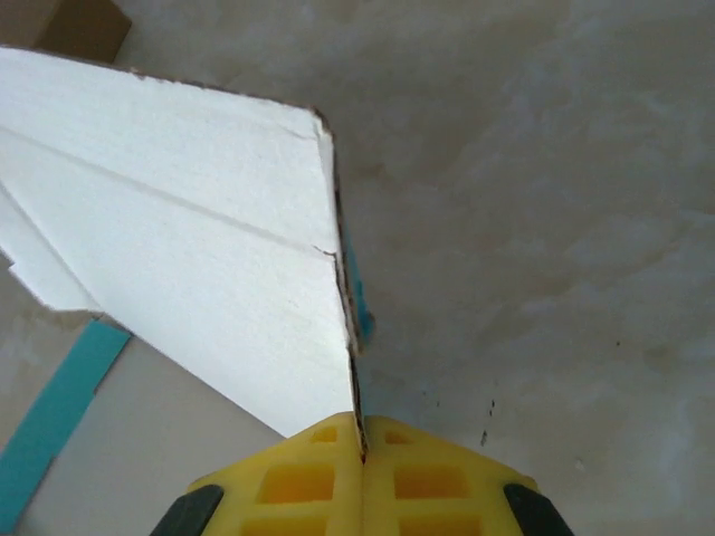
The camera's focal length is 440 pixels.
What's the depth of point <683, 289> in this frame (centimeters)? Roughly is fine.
roughly 19 cm
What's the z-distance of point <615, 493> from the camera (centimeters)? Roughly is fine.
roughly 18 cm
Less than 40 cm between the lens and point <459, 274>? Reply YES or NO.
YES
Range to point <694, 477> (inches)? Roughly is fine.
roughly 7 in
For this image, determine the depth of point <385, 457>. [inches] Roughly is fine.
roughly 3 in
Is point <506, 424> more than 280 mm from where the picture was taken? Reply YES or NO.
NO
